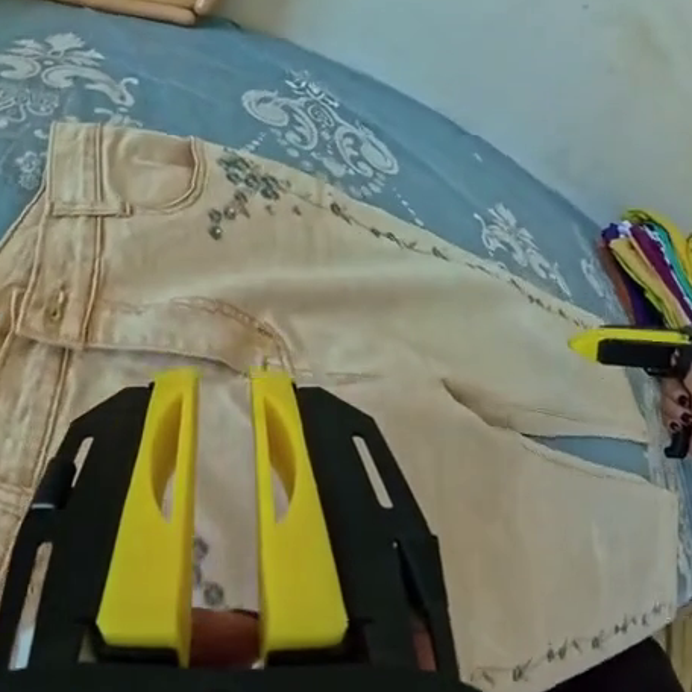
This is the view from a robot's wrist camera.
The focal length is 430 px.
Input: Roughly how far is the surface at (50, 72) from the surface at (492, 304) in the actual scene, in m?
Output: About 0.602m
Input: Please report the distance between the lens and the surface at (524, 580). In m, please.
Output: About 0.350m
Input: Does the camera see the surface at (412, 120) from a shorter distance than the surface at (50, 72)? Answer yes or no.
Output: No
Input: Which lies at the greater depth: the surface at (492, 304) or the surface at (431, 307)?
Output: The surface at (492, 304)
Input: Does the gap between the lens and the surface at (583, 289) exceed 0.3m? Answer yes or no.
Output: Yes
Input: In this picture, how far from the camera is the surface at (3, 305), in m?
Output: About 0.204m
